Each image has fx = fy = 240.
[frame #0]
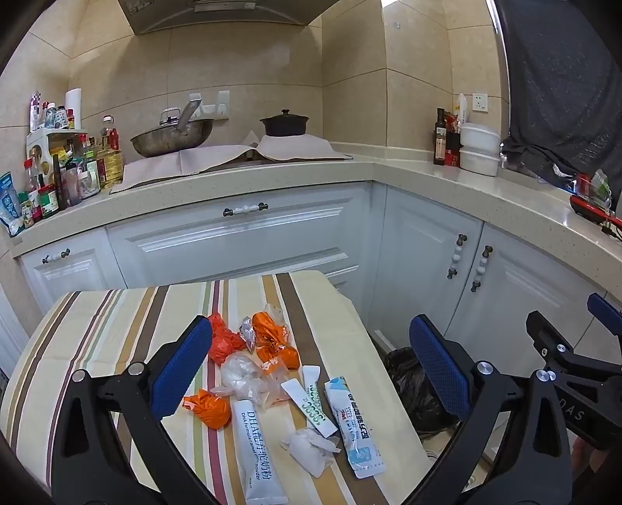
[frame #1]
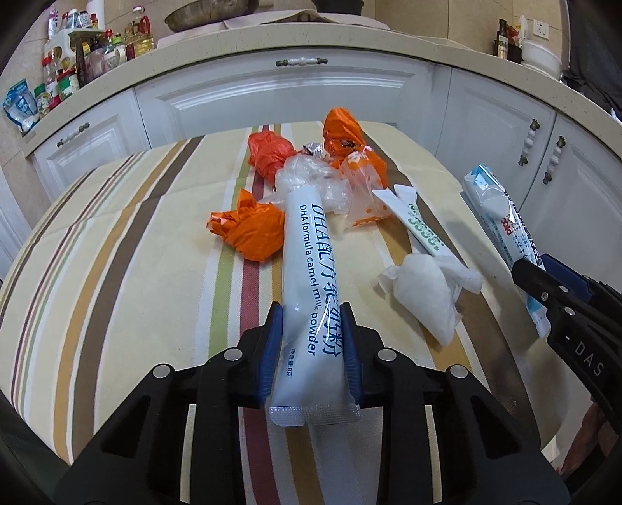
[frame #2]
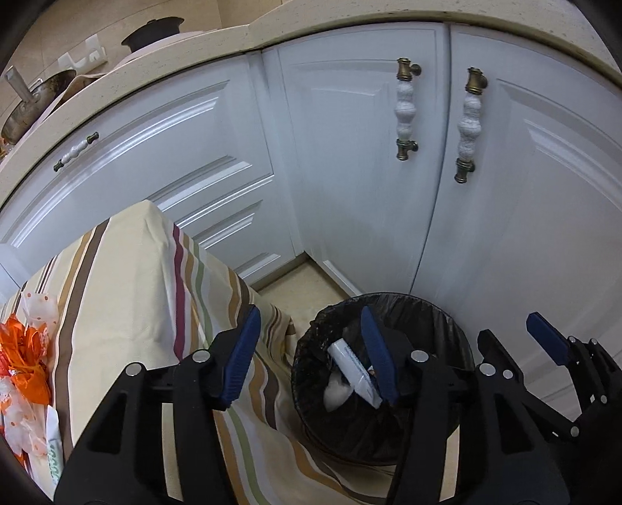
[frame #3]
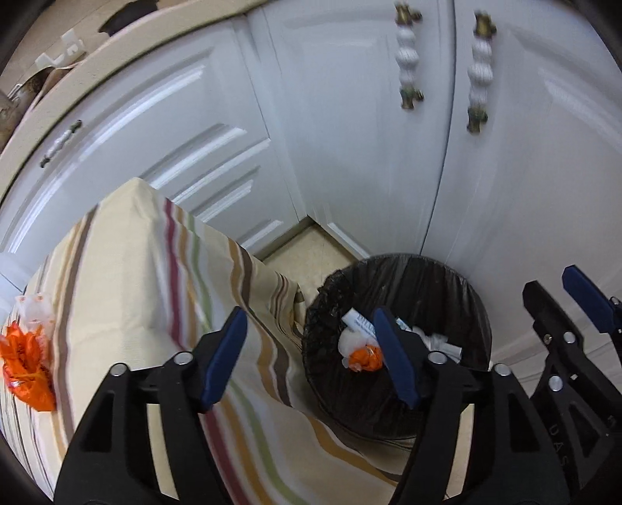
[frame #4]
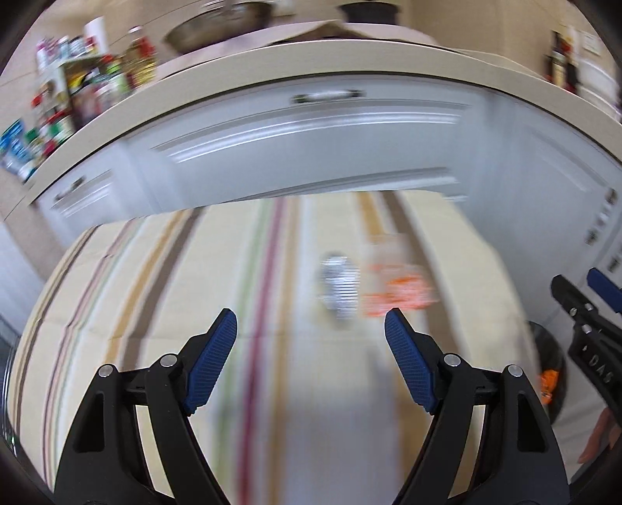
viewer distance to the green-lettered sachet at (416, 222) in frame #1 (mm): 166
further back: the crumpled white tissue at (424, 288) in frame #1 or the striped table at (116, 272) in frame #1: striped table
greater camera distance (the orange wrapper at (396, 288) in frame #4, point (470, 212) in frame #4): point (470, 212) in frame #4
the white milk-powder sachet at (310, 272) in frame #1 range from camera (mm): 120
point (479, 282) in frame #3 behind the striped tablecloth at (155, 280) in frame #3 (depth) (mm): 158
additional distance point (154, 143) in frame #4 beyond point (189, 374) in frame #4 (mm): 281
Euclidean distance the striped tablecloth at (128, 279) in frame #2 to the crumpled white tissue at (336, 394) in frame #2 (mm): 331
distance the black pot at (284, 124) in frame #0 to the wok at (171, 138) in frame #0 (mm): 400
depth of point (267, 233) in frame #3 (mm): 727
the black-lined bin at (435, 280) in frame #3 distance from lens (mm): 343
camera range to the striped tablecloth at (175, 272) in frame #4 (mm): 252
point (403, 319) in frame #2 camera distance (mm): 373
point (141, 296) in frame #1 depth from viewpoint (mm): 151
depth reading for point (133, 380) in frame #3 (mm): 60
